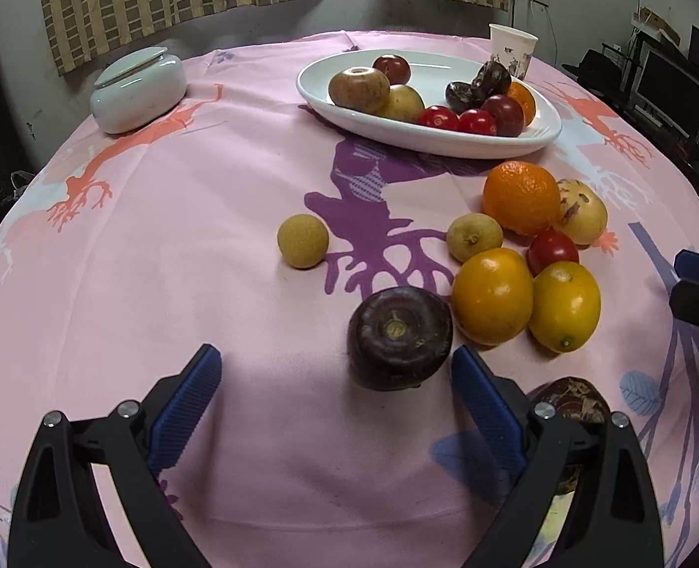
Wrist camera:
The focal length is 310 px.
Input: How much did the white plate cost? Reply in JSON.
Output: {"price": null, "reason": "can't tell from the photo"}
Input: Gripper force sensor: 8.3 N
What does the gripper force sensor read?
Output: The gripper force sensor reads 8.3 N.
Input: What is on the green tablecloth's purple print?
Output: The tablecloth is pink, not green.
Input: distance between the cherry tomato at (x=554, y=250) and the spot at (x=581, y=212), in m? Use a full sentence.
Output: From the cherry tomato at (x=554, y=250) to the spot at (x=581, y=212) it is 0.043m.
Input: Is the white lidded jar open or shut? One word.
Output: Shut
